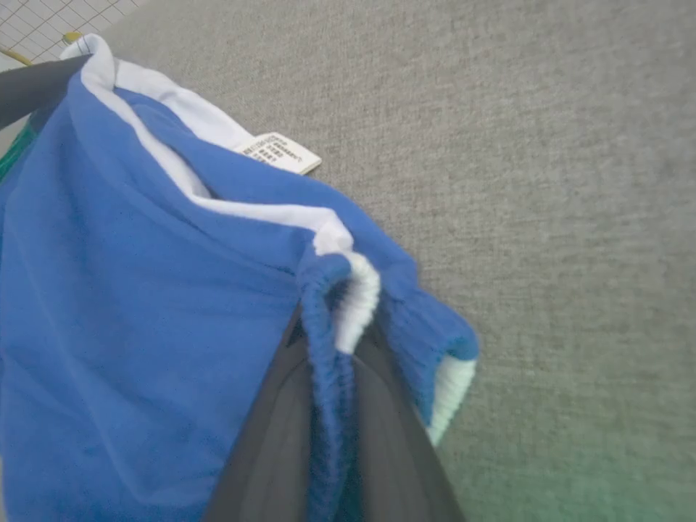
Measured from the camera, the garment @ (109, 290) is 12.0cm away.
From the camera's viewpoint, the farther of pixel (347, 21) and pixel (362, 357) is pixel (347, 21).
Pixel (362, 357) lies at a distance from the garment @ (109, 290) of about 9.9cm.
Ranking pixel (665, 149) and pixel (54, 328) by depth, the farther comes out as pixel (54, 328).
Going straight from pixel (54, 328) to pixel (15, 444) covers 3.8cm.
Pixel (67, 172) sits 14.5cm from the camera.
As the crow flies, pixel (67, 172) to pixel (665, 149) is 20.3cm.
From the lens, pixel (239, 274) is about 10.7cm away.
